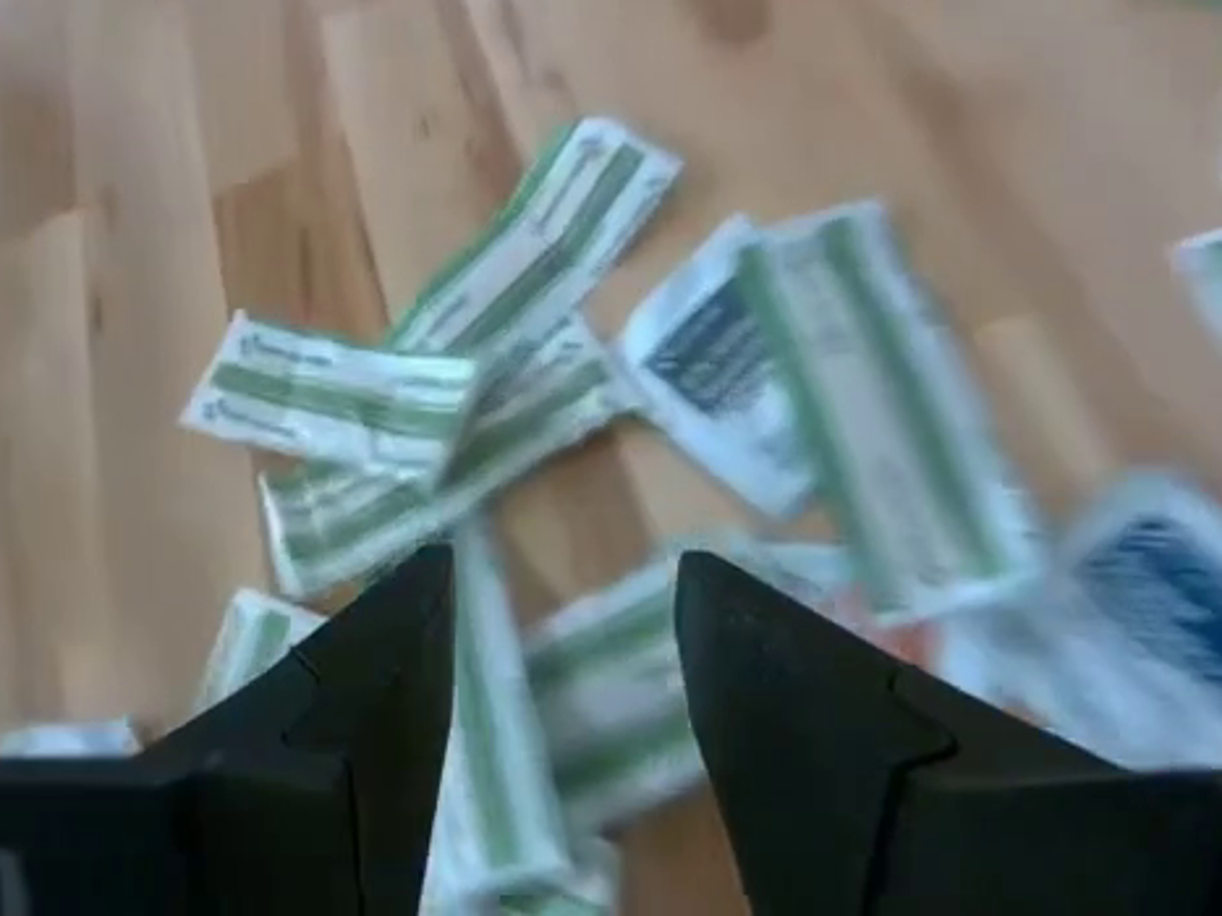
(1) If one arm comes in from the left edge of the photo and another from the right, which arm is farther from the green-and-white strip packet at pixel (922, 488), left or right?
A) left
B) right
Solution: A
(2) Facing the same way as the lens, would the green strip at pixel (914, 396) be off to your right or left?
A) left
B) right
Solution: B
